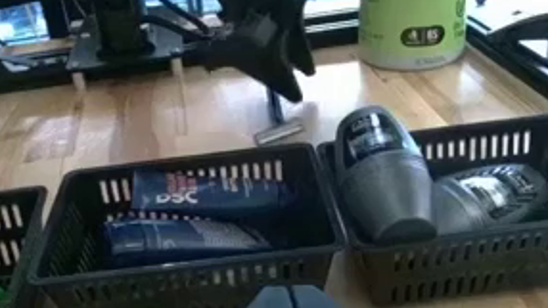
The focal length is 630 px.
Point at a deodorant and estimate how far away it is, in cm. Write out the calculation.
Pixel: (382, 163)
Edges: (338, 181), (428, 169)
Size in pixels = √((428 − 338)² + (181 − 169)²) = 91 px
Real size ≈ 4.4 cm
Depth = focal length × real size ÷ size in pixels = 630 × 4.4 ÷ 91 = 30.5 cm
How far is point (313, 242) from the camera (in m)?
0.346
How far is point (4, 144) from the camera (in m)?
0.558
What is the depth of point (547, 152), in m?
0.383
